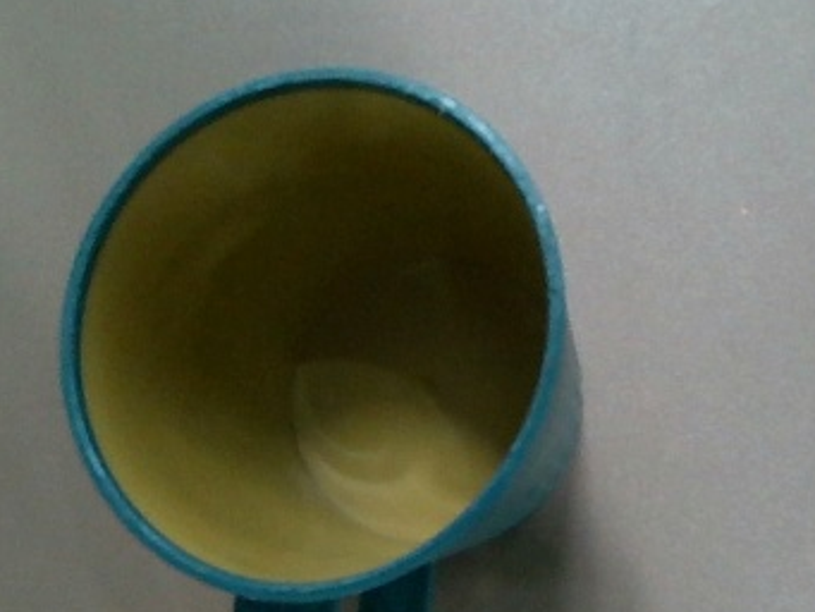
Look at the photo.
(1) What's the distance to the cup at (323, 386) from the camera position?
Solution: 23.6 centimeters
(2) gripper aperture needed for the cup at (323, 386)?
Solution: 7.8 centimeters
